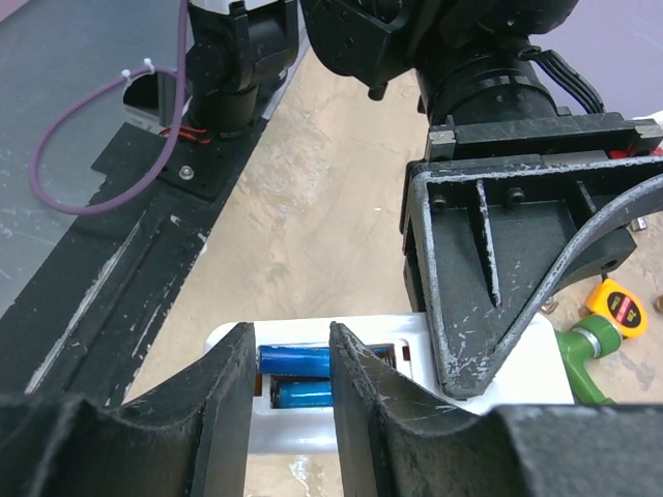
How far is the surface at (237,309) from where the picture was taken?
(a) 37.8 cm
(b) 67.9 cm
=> (a) 37.8 cm
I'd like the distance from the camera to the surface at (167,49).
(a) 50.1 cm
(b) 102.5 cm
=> (a) 50.1 cm
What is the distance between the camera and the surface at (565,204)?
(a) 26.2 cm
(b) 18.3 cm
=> (b) 18.3 cm
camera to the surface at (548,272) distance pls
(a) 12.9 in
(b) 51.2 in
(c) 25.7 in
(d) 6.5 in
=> (d) 6.5 in
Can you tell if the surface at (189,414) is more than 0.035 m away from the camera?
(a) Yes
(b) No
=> (a) Yes
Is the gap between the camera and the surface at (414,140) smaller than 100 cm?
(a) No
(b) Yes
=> (b) Yes
